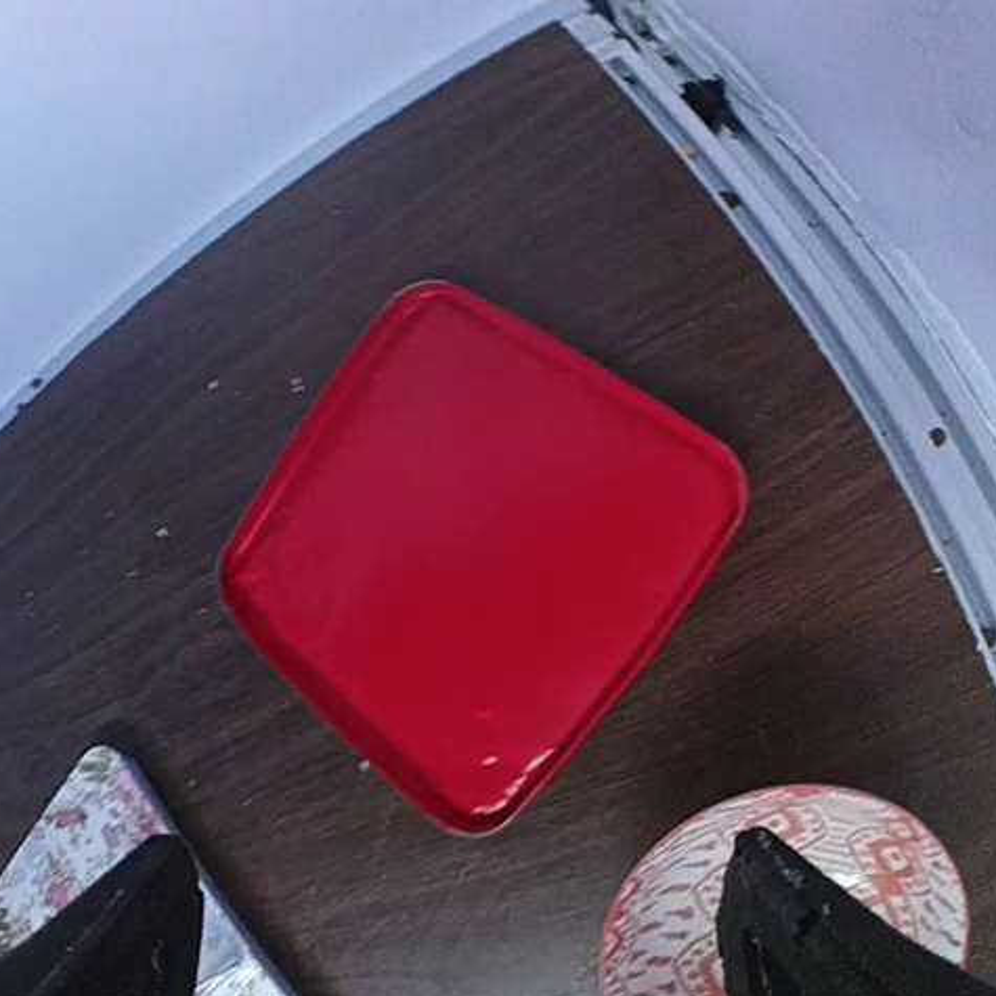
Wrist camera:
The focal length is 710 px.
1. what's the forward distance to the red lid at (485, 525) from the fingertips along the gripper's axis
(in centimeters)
Roughly 20.3 cm.
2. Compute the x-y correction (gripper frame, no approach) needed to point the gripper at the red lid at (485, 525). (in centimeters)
1.4 cm right and 4.1 cm down.
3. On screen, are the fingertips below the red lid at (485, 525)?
Yes.
